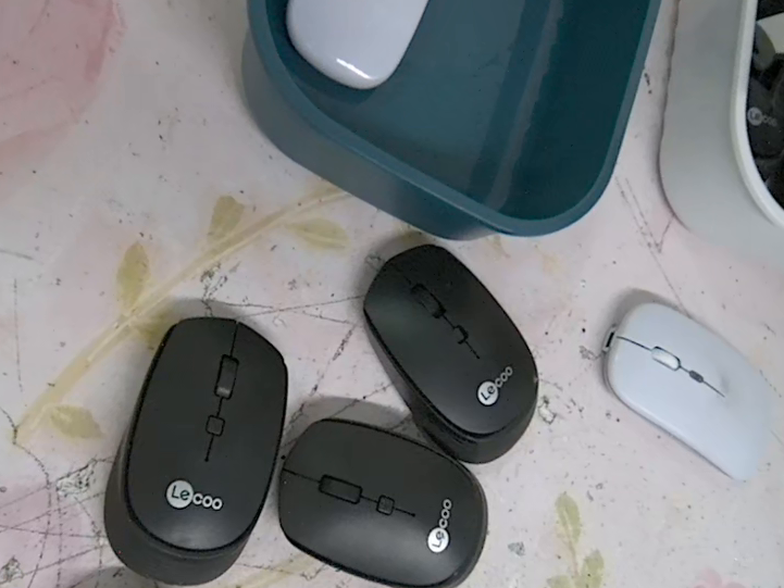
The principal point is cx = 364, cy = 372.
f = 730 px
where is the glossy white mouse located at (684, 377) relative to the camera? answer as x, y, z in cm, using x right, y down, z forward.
(16.6, 0.7, 36.7)
